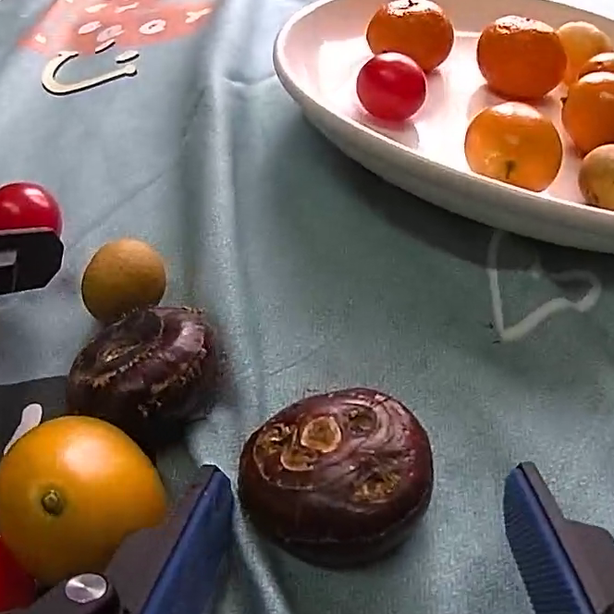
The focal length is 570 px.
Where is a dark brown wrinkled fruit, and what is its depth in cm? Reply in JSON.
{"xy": [337, 472], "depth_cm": 11.4}
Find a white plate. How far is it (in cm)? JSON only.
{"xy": [322, 51], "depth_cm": 25.7}
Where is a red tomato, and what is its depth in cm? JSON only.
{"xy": [388, 84], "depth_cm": 21.9}
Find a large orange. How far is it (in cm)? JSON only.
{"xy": [70, 489], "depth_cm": 9.5}
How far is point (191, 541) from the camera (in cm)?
9.5
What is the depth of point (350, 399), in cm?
13.1
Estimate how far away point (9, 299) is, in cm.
16.7
